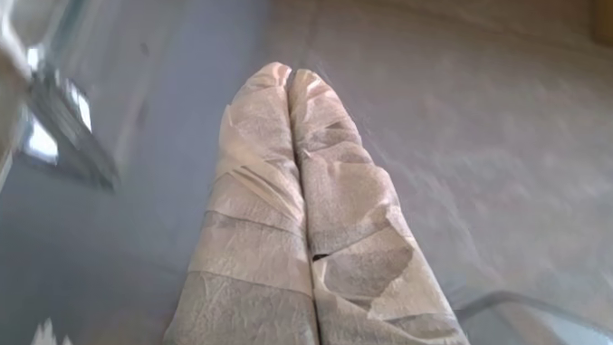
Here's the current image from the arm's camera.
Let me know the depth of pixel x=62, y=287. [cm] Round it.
32

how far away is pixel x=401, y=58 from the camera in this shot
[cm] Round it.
111

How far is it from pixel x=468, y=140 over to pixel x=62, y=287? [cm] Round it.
87

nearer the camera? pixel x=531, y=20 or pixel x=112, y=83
pixel x=112, y=83

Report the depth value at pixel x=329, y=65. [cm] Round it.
109

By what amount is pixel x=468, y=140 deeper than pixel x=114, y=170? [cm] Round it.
71

